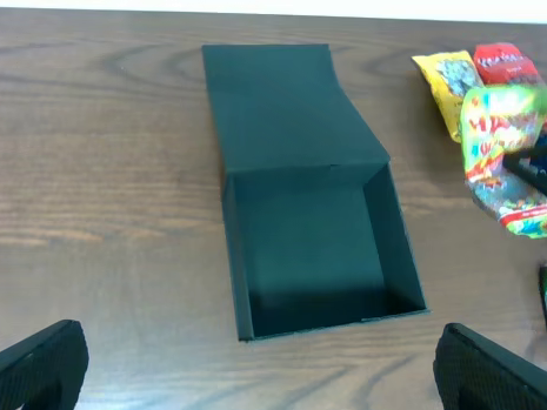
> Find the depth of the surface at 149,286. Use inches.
around 17.4 inches
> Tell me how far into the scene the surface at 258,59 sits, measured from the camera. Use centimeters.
around 57.3 centimeters
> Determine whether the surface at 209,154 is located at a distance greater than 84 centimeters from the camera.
no
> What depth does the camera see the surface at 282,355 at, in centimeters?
around 44.6 centimeters
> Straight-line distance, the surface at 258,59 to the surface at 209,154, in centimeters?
around 17.4 centimeters
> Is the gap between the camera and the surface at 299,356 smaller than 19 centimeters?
no
